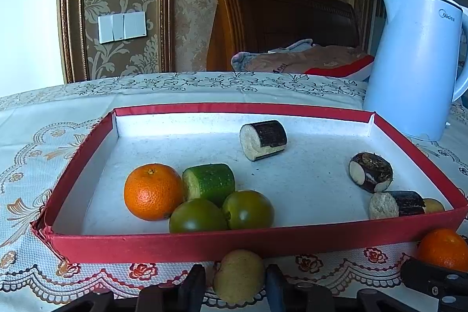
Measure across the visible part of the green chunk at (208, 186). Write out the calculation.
Actual span ~ 3.5 cm
Opposite edges: (185, 189), (234, 183)
Span in pixels = sqrt((234 - 185)**2 + (189 - 183)**2) = 49 px
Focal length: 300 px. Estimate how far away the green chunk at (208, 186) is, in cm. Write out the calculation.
Distance = focal length * actual span / span in pixels = 300 * 3.5 / 49 = 21.4 cm
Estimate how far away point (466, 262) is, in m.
0.152
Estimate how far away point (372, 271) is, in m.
0.182
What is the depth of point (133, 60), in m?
0.874
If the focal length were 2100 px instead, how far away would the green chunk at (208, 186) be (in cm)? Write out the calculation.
Distance = focal length * actual span / span in pixels = 2100 * 3.5 / 49 = 150.0 cm
